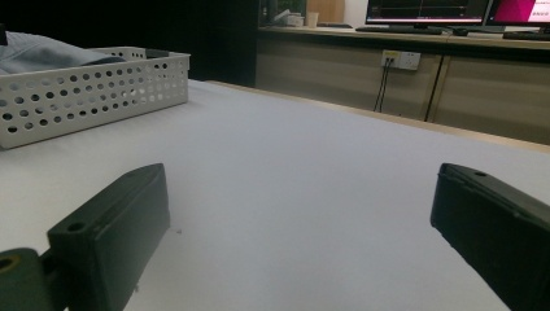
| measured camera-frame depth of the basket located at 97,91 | 38.3cm |
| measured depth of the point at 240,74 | 118.0cm |
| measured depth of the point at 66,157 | 31.6cm |
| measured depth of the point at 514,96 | 115.0cm |
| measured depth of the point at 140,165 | 30.3cm |
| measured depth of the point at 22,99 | 32.6cm |
